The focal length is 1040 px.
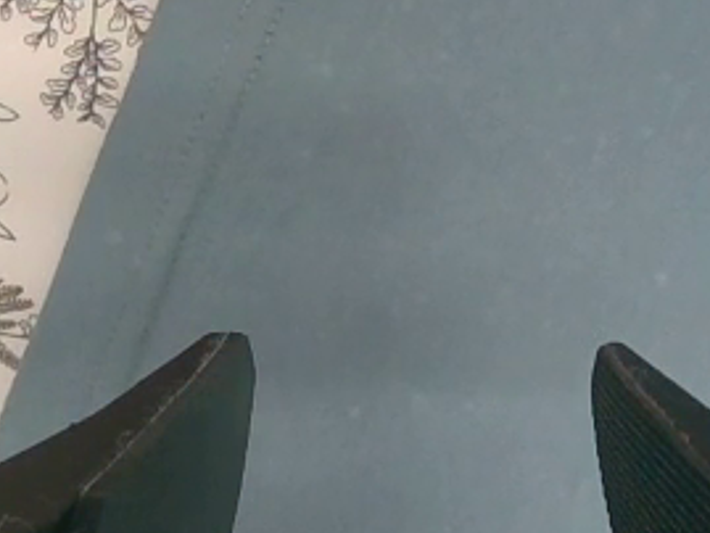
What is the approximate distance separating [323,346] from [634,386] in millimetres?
105

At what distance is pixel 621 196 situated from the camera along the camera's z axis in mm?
211

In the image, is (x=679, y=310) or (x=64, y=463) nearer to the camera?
(x=64, y=463)

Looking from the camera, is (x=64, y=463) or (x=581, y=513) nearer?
(x=64, y=463)

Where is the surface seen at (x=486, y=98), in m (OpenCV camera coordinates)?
(0.027, -0.034, 0.209)

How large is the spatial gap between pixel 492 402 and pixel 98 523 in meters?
0.139

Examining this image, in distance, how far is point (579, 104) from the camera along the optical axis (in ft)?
0.684

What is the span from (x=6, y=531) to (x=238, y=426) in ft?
0.224

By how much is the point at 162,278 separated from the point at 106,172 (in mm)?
24

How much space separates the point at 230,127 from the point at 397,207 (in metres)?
0.037

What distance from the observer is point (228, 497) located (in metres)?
0.141

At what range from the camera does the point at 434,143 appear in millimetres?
211

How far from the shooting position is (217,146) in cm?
21.2

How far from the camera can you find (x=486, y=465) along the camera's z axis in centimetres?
22.0

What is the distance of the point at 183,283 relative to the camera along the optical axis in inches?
8.55

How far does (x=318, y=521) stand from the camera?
223 mm

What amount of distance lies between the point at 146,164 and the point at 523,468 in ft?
0.332

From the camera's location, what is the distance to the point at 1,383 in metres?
0.223

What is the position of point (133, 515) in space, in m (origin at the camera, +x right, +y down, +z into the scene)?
(-0.021, 0.023, 0.099)

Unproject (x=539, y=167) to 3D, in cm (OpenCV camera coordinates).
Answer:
(3.8, -2.0, 21.1)

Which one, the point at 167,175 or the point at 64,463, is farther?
the point at 167,175
